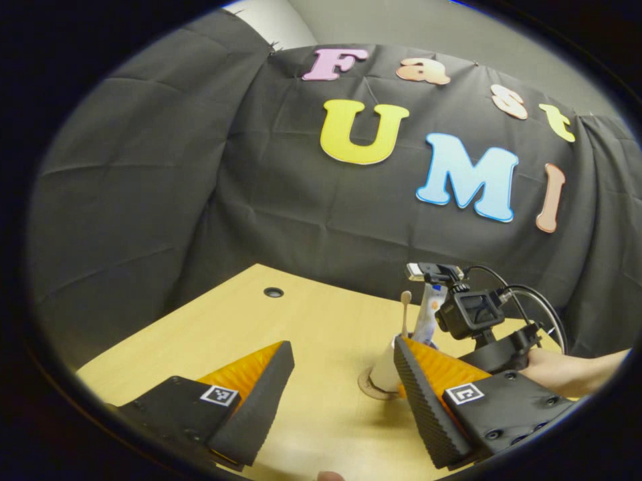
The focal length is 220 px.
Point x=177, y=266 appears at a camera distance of 34.8 inches.
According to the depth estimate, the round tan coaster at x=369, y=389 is 12.1 inches from the camera.
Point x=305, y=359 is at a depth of 15.2 inches.
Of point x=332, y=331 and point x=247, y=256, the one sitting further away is point x=247, y=256.
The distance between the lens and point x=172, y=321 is 15.3 inches.
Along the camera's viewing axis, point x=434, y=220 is 29.4 inches out.
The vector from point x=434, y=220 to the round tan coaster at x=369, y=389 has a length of 27.7 inches.
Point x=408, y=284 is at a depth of 31.5 inches.
